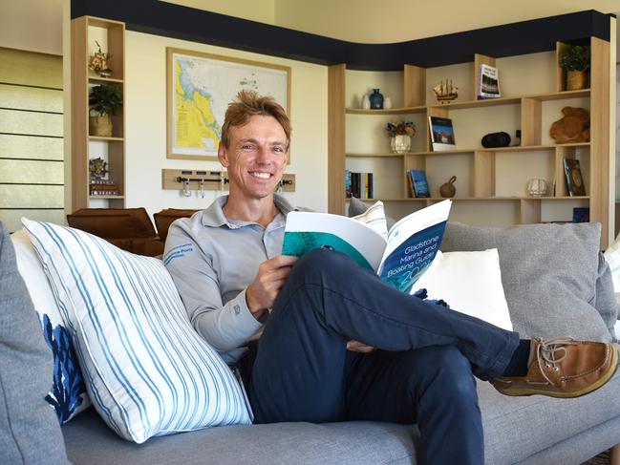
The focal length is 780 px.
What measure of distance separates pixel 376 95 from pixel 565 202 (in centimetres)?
208

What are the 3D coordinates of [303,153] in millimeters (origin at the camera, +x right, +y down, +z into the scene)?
(-65, -767, 7519)

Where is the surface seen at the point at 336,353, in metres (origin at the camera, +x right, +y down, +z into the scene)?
(0.06, 0.26, 1.66)

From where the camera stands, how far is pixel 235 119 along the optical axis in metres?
2.23

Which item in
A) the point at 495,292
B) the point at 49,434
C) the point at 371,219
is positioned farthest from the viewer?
the point at 495,292

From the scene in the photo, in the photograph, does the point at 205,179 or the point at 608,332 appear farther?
the point at 205,179

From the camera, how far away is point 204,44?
680 cm

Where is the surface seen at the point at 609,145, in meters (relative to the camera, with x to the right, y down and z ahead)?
(2.44, -0.71, 6.34)

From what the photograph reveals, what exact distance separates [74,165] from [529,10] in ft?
13.6

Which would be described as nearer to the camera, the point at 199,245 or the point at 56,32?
the point at 199,245

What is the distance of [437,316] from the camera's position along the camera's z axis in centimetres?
157

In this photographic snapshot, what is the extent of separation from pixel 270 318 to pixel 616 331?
1.64 m

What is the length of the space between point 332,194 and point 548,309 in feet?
17.1

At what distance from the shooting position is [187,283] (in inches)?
78.5

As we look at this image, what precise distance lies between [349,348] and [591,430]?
884 millimetres

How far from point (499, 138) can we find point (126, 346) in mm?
5812

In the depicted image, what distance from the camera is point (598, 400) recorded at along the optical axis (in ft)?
7.39

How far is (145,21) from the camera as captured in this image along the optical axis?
6.16 m

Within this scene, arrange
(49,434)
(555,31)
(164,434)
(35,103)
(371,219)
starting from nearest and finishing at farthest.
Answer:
(49,434), (164,434), (371,219), (555,31), (35,103)

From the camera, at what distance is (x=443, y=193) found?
7274 millimetres

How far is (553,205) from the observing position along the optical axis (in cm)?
676

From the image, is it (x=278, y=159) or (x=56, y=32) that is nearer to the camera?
(x=278, y=159)

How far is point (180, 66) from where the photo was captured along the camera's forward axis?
6648 mm
